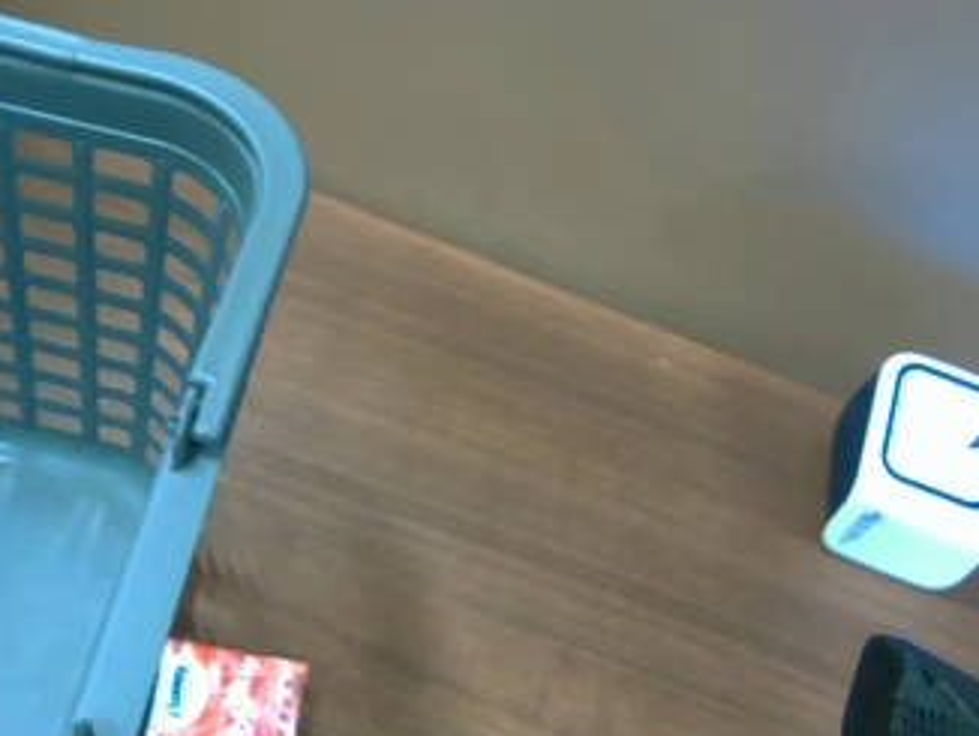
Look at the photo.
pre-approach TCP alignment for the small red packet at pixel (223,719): left 68 millimeters and down 299 millimeters
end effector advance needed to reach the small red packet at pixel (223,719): 276 millimeters
